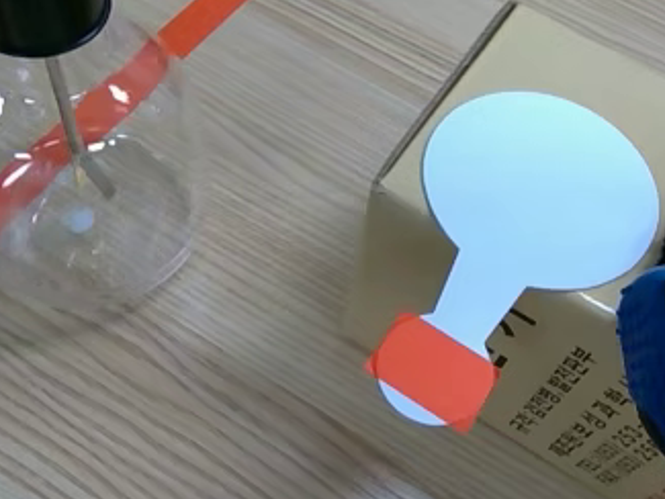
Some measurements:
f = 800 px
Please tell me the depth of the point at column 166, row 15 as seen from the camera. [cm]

39.7cm

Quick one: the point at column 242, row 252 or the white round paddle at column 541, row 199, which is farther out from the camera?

the point at column 242, row 252

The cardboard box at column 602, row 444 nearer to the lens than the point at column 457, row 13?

yes

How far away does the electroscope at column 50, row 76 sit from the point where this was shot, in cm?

22.9cm

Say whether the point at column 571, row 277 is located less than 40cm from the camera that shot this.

yes

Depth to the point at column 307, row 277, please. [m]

0.330m

